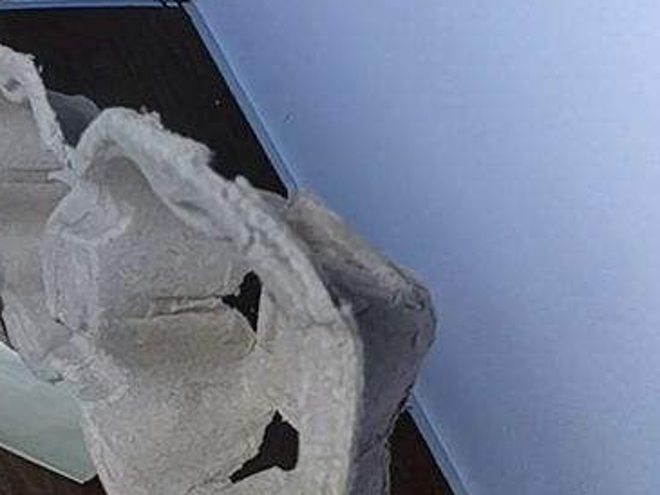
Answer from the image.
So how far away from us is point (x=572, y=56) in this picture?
around 54.2 centimetres
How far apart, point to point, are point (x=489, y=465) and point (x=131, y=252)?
around 67.3 centimetres
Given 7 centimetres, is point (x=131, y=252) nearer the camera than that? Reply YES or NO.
NO
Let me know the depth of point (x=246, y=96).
around 86.2 centimetres
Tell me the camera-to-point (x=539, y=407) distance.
around 64.6 centimetres
